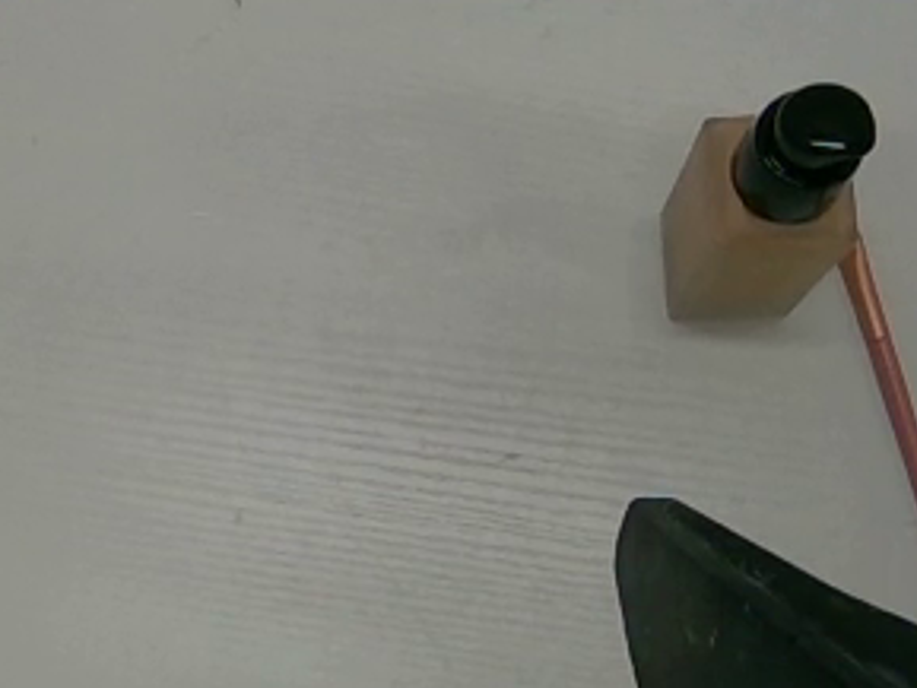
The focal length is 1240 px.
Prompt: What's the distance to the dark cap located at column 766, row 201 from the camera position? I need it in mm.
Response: 259 mm.

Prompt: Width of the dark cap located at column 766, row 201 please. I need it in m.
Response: 0.022 m.

